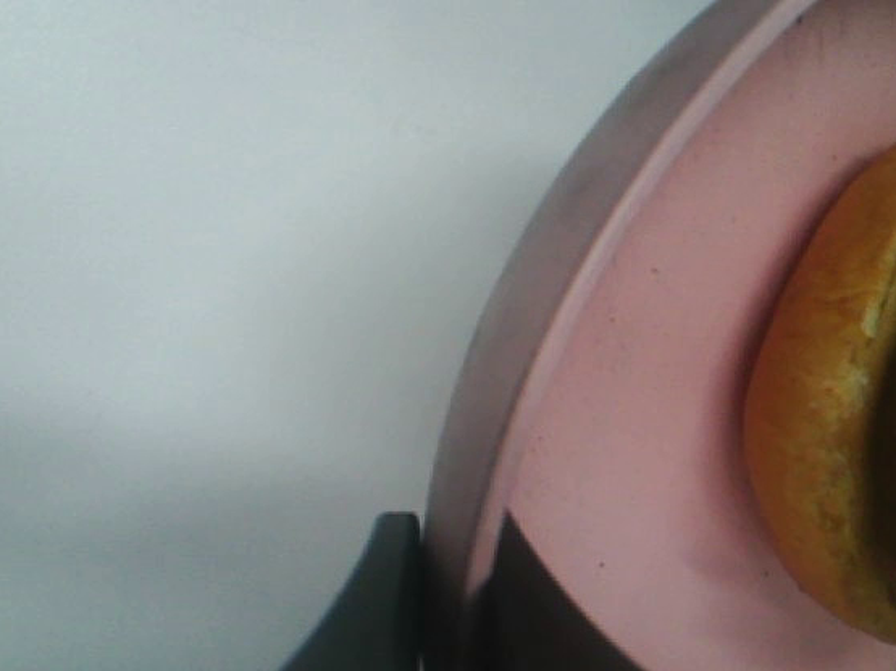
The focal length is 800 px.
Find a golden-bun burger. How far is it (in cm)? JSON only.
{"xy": [841, 407], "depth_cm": 13.0}
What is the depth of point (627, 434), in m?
0.13
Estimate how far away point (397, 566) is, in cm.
9.7
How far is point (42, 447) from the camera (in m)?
0.20
